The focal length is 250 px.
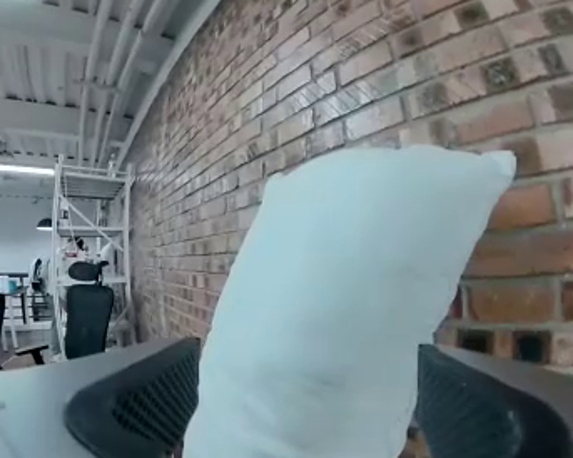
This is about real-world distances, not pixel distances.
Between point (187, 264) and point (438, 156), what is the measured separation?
969mm

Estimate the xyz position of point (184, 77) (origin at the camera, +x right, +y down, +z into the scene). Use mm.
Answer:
(-546, -787, 1164)

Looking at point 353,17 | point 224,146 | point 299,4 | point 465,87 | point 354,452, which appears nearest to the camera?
point 354,452

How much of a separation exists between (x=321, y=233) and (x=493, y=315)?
25.8cm

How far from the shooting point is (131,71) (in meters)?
1.547

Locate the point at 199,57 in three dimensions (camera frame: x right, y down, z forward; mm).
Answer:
(-423, -804, 1029)

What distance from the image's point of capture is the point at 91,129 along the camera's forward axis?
8.156 ft

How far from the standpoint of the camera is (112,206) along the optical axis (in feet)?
8.564

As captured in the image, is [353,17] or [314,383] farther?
[353,17]

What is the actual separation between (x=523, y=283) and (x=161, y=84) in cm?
208.2

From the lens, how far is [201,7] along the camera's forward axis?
1.128 m

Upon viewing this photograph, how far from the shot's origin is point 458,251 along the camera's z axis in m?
0.200

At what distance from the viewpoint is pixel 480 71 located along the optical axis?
0.849 feet

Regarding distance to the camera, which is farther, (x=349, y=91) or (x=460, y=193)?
(x=349, y=91)

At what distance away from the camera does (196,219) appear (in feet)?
3.030

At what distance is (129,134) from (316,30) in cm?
283.2

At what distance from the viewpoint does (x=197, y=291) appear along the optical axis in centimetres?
90.8

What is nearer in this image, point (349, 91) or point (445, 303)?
point (445, 303)

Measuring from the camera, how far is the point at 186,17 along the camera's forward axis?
5.032 feet

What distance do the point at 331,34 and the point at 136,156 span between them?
6.969ft

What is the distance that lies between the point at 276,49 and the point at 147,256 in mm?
1427

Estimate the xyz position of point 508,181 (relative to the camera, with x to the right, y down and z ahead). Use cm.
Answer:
(20.8, -4.4, 18.4)

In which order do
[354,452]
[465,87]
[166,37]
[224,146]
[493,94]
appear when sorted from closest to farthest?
[354,452]
[493,94]
[465,87]
[224,146]
[166,37]
